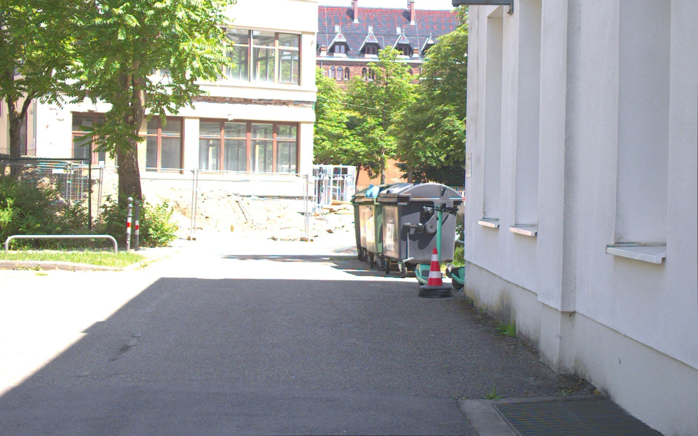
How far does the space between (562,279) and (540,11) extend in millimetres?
3300

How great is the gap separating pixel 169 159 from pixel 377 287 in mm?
39373

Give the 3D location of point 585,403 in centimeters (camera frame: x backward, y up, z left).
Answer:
(-835, -127, -160)

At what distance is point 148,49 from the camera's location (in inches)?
968

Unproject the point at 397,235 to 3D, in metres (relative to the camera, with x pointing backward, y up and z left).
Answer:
(-19.31, -0.34, -0.79)

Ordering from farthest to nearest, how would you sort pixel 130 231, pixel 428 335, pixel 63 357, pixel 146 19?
1. pixel 130 231
2. pixel 146 19
3. pixel 428 335
4. pixel 63 357

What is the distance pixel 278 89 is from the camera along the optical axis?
57.5 m

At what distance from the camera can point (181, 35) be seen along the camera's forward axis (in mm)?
25058

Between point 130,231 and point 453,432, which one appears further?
point 130,231

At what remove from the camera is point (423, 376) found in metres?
9.47

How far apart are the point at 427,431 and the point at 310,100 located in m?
51.6

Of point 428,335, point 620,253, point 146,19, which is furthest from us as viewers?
point 146,19

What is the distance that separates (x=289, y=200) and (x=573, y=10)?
37877mm

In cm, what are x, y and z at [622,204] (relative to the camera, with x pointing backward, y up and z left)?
(-816, 6, -181)

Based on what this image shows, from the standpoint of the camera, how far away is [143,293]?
15823mm

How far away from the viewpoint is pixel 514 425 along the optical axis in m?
7.65

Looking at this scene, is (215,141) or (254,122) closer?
(254,122)

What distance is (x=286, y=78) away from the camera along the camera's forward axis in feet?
190

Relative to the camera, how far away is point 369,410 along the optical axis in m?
8.13

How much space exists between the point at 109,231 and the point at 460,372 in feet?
59.8

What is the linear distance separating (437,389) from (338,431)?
1.53m

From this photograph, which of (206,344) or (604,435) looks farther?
(206,344)

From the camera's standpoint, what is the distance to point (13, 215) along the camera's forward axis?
25057mm
